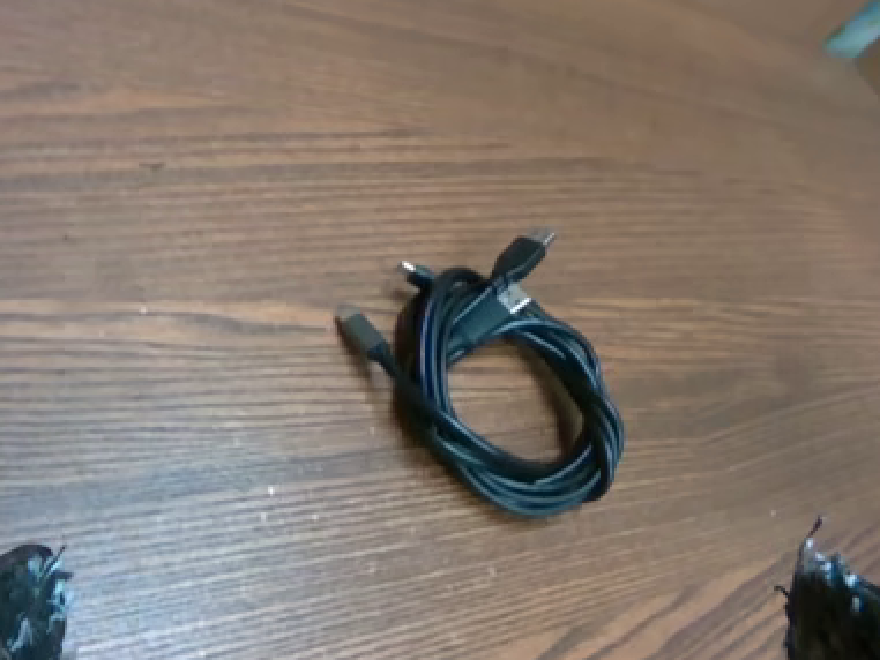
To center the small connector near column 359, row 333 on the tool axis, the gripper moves 0.034 m left and 0.079 m down.
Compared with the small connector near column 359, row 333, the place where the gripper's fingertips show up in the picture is lower.
